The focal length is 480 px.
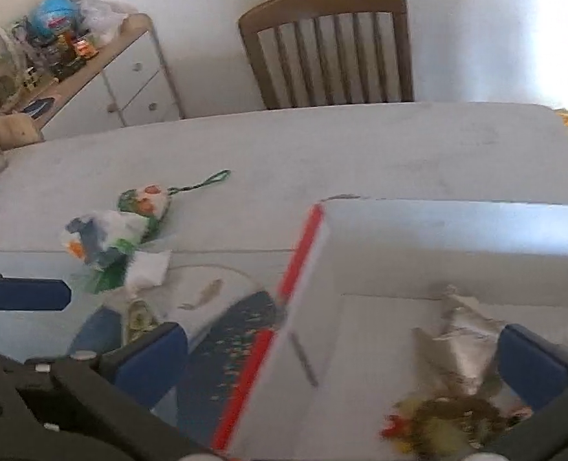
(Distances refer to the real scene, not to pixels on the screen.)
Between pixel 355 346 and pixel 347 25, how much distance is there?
3.440 ft

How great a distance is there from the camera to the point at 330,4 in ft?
3.778

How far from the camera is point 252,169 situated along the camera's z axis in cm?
63.1

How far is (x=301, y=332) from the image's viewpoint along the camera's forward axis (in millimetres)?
336

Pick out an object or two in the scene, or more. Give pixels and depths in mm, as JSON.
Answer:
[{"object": "red-and-white cardboard box", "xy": [484, 227], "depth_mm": 335}, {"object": "wooden chair", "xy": [330, 46], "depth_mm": 1257}, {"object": "silver foil pouch", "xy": [464, 338], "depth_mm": 319}, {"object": "yellow-orange toy", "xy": [447, 422], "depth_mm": 281}, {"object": "cluttered sideboard", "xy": [64, 66], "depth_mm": 1179}]

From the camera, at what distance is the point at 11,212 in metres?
0.744

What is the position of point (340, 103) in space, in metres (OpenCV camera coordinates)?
(0.160, -0.370, 1.357)

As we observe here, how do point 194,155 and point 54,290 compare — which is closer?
point 54,290

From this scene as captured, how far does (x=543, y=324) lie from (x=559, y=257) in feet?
0.208

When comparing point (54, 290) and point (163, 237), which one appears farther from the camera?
point (163, 237)

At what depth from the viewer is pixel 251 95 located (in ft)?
4.865

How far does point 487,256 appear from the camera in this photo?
35.1 centimetres

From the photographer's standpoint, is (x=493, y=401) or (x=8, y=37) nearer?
(x=493, y=401)

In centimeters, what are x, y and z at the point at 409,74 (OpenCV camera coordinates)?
(33.1, -42.1, 121.2)

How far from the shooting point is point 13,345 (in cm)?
49.9

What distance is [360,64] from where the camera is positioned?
126.8cm

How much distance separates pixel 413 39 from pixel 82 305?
1.122 meters

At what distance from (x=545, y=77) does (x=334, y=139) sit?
962 mm
